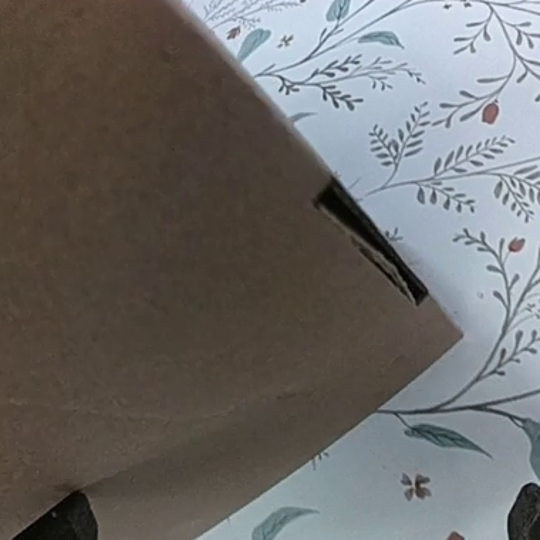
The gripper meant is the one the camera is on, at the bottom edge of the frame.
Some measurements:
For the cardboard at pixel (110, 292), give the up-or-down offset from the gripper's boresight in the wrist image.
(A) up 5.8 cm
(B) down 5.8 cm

(A) up 5.8 cm

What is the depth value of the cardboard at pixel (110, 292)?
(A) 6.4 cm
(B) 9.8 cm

(A) 6.4 cm

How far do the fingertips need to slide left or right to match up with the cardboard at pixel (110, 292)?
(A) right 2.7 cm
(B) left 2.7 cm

(B) left 2.7 cm

